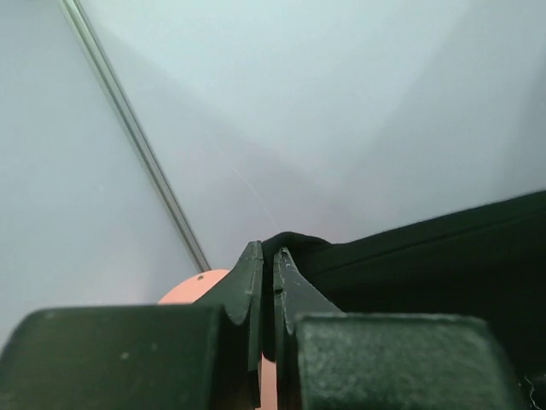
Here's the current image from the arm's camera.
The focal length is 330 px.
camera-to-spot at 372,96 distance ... 0.777 m
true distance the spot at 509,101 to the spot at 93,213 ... 0.952 m
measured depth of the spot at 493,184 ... 0.905 m
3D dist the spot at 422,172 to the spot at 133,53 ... 0.748 m
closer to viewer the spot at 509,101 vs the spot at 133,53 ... the spot at 133,53
